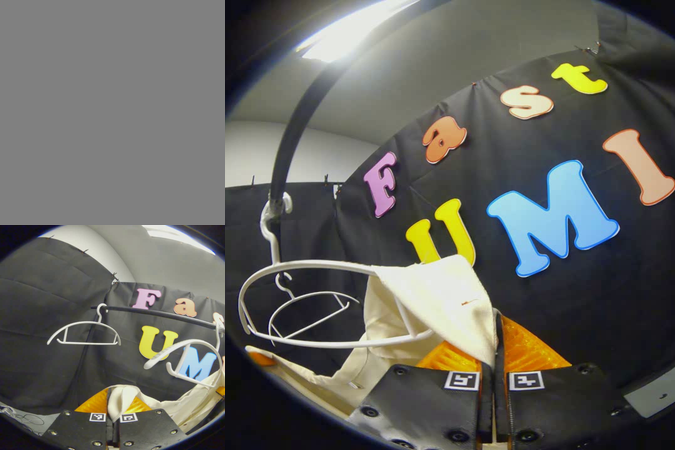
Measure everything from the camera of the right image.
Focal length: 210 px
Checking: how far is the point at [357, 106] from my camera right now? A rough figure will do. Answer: 163 centimetres
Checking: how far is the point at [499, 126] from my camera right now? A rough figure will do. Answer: 65 centimetres
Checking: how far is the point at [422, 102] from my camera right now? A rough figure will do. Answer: 188 centimetres
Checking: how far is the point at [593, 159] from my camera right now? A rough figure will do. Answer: 46 centimetres
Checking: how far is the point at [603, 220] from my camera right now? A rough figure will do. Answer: 44 centimetres
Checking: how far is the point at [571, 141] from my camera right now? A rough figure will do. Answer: 50 centimetres
